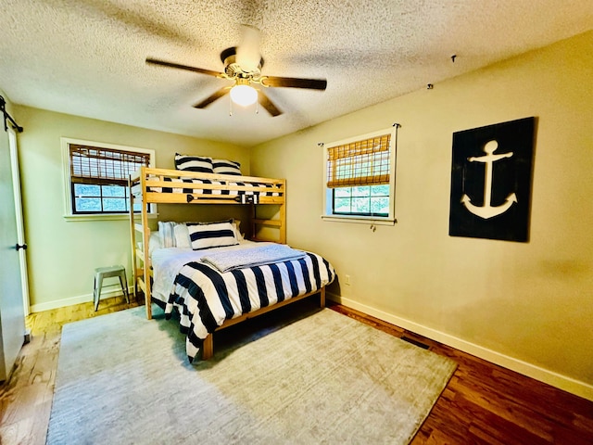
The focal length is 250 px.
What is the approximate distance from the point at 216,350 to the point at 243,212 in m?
2.78

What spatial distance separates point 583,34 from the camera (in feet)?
5.21

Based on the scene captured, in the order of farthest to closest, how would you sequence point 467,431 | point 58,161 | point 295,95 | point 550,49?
1. point 58,161
2. point 295,95
3. point 550,49
4. point 467,431

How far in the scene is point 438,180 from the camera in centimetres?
228

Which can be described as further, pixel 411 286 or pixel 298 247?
pixel 298 247

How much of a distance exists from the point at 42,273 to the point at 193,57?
308 centimetres

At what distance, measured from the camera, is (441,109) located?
7.34 ft

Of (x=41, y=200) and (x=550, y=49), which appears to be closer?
(x=550, y=49)

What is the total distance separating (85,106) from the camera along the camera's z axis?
275cm

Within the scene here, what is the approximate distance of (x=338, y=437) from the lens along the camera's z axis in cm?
137

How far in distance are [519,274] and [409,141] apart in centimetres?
146

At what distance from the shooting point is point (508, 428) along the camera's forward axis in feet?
4.68

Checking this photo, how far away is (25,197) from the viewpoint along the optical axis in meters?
2.79

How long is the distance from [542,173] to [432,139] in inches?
33.3

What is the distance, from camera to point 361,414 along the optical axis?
1.51 meters

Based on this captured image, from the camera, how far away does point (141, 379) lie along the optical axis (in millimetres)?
1786

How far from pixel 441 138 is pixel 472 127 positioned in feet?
0.78

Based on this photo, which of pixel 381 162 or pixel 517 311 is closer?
pixel 517 311

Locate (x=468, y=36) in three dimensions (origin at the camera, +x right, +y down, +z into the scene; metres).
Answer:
(1.12, -1.22, 1.62)

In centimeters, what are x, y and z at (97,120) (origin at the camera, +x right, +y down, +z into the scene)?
(-256, -132, 319)

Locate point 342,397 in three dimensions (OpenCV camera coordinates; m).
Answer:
(0.31, 1.16, 1.65)

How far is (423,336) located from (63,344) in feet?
11.0

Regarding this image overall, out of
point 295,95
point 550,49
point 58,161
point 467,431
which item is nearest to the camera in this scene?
point 467,431
